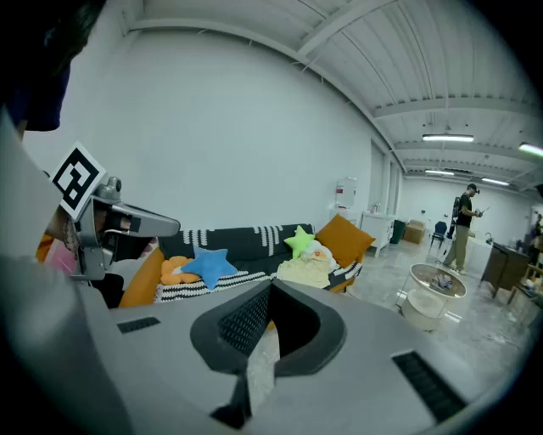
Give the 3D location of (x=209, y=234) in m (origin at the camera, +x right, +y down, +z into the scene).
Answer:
(-0.500, 0.145, 0.961)

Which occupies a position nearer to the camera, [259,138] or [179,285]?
[179,285]

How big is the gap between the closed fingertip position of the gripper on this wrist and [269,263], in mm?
1021

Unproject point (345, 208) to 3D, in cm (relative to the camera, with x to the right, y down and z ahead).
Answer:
(99.5, -11.2, 160.6)

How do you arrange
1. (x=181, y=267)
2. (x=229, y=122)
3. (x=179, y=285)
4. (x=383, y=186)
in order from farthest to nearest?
(x=383, y=186)
(x=229, y=122)
(x=181, y=267)
(x=179, y=285)

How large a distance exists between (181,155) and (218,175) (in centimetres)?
32.8

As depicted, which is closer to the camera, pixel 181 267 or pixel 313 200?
pixel 181 267

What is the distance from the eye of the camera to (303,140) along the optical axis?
130.9 cm

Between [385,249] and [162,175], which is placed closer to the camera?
[162,175]

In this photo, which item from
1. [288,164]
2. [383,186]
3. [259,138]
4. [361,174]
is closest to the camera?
[259,138]

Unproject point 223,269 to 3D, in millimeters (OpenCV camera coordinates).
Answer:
(-340, 367, 821)

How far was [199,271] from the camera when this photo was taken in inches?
28.44

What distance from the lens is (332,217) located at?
5.667 ft

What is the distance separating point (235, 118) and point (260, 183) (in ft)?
2.069

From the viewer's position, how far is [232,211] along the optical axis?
1085 millimetres

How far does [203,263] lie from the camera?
750 mm

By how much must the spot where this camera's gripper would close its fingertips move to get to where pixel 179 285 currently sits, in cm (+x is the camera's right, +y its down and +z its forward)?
(-55.6, 36.5, 51.4)

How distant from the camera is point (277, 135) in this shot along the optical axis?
115.2cm

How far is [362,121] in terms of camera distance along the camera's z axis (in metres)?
1.919

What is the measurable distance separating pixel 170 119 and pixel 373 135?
3679 millimetres

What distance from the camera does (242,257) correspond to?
1.062 metres

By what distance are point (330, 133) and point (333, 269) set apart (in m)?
1.701

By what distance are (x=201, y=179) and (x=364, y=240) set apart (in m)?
1.449

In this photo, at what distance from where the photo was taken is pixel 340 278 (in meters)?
0.905

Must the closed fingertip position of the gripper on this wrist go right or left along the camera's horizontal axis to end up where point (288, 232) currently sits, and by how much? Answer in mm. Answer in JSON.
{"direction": "right", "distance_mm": 168}

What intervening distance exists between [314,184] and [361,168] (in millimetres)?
1399

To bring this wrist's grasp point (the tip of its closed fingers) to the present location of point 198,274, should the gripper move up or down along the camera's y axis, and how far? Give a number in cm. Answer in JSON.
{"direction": "down", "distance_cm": 32.1}
